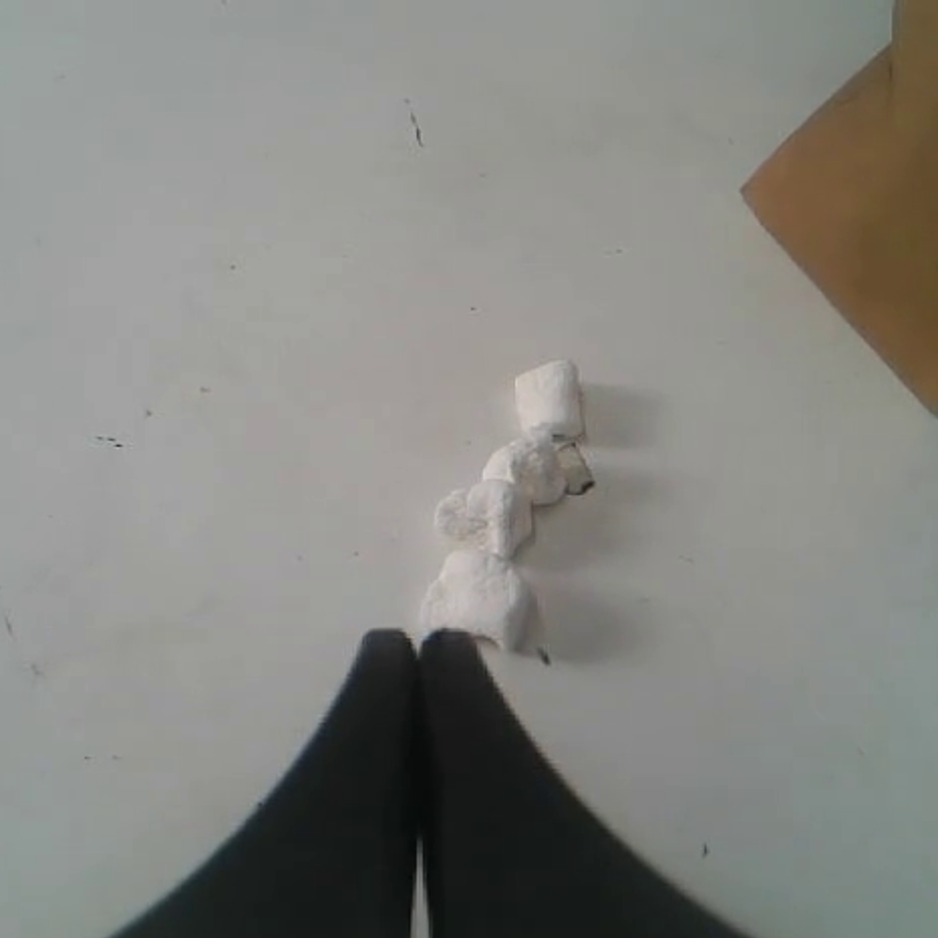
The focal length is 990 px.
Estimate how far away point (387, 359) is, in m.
0.343
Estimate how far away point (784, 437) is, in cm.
33.0
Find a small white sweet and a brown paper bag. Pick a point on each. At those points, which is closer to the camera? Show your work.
Small white sweet: at (480, 594), depth ~ 26.0 cm
Brown paper bag: at (904, 196), depth ~ 33.0 cm
Depths: 26.0 < 33.0
Closer: small white sweet
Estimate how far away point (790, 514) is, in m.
0.306
